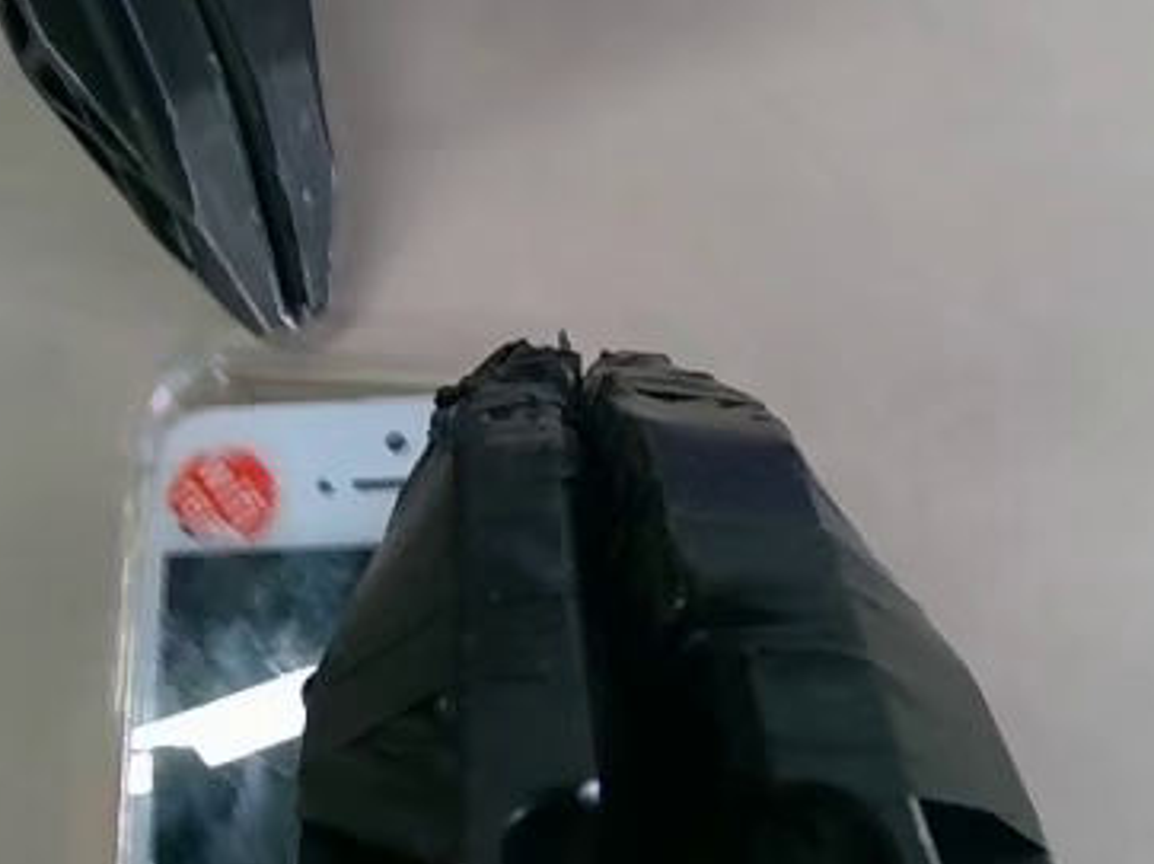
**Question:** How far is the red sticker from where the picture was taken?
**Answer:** approx. 13.8 cm

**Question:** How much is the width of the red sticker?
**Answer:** approx. 1.2 cm

